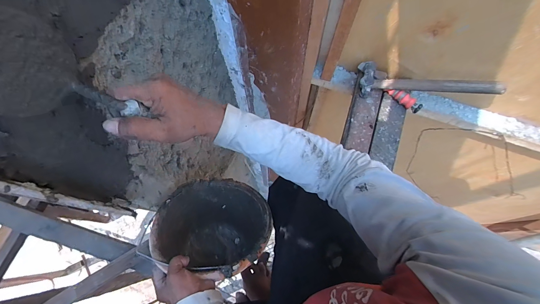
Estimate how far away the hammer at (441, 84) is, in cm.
68.0
